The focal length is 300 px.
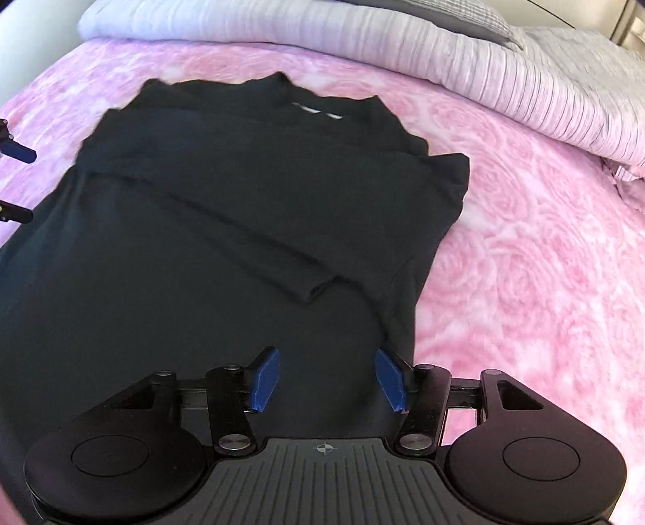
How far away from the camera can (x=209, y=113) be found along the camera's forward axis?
0.348 m

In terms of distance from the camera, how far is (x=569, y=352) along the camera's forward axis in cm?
26.1

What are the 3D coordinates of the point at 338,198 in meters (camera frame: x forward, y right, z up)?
(0.309, 0.016, 0.064)

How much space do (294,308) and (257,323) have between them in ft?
0.105

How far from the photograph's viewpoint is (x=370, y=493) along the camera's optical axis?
0.043 m

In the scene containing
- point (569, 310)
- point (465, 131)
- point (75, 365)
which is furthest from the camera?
point (465, 131)

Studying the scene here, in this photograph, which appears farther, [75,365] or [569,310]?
[569,310]

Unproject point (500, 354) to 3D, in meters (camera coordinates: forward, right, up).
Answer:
(0.253, 0.169, -0.084)

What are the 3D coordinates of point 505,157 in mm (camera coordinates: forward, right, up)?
(401, 279, 164)

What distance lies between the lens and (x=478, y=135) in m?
0.412

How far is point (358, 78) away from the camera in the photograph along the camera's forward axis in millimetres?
443

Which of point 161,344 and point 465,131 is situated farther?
point 465,131

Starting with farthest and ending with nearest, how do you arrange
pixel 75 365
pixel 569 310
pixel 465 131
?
pixel 465 131 → pixel 569 310 → pixel 75 365

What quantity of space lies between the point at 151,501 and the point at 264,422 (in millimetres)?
177

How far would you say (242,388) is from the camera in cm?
9.0

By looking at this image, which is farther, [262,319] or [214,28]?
[214,28]

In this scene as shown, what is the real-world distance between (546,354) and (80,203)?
0.543 meters

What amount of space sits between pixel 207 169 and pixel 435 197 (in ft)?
0.812

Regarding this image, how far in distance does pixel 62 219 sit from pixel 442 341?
16.73 inches

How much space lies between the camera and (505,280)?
0.960ft

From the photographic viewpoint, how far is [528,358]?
254 mm

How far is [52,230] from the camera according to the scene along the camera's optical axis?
261 mm

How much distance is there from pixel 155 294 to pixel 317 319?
0.465 feet
